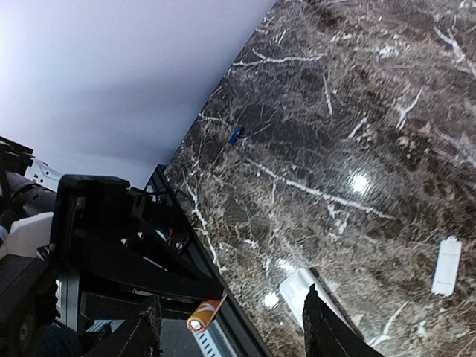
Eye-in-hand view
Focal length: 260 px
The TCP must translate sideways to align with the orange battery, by 1.6 centimetres left.
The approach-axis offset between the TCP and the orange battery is 0.9 centimetres.
